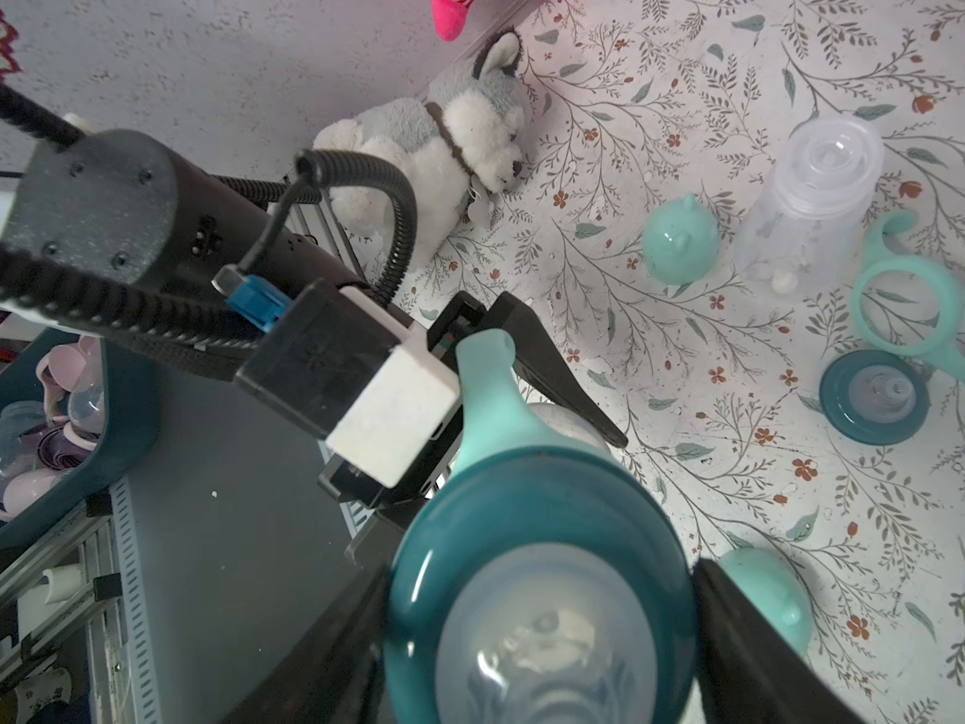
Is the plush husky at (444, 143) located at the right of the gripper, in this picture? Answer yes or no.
No.
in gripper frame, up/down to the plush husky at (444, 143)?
83 mm up in the tool frame.
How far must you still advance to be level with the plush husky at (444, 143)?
Roughly 386 mm.
